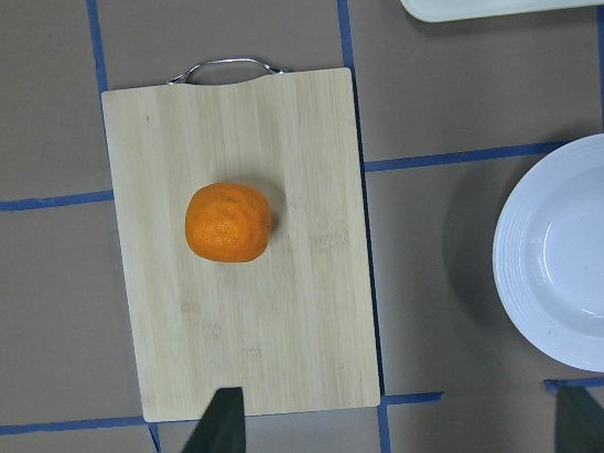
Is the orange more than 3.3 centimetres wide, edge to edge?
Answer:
Yes
